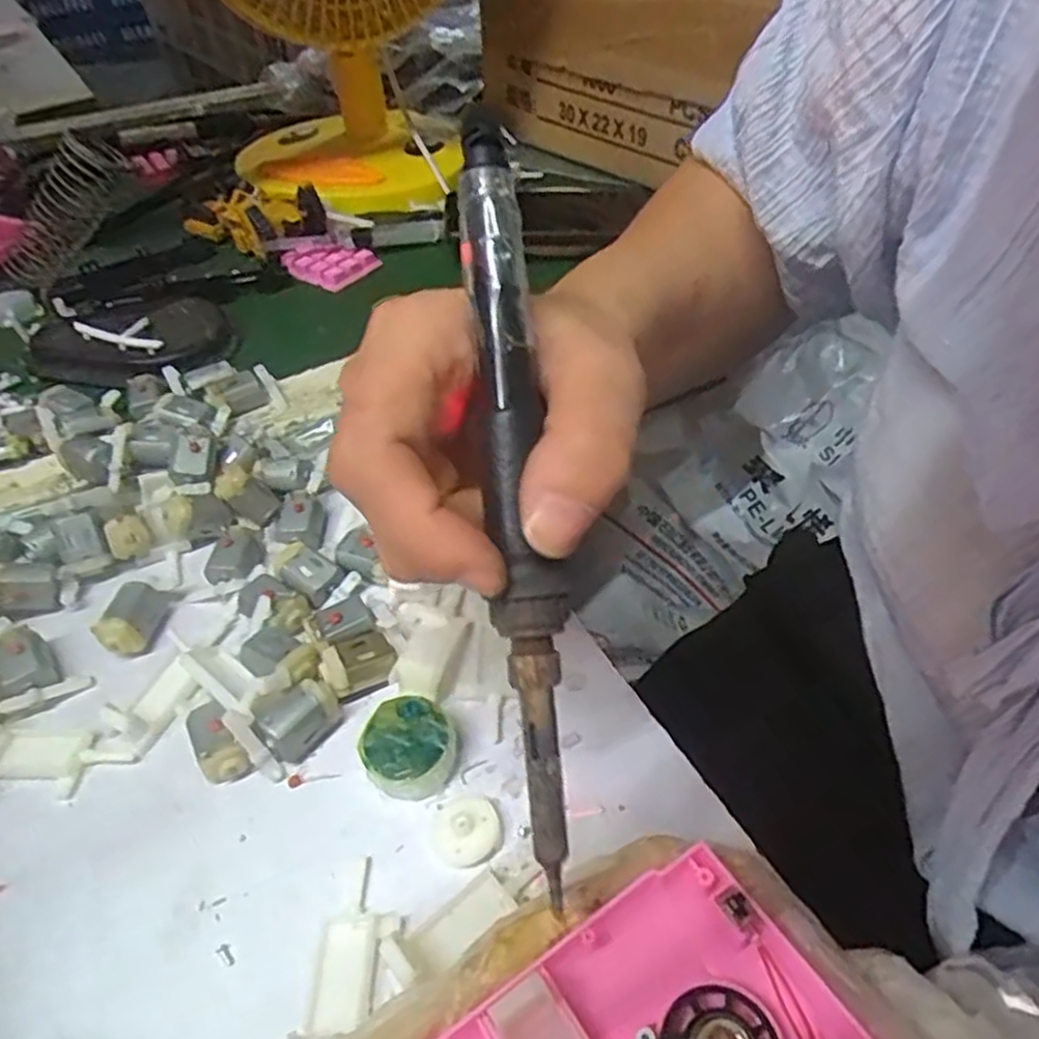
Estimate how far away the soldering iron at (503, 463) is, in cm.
18.6
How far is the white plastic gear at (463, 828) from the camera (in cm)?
25.9
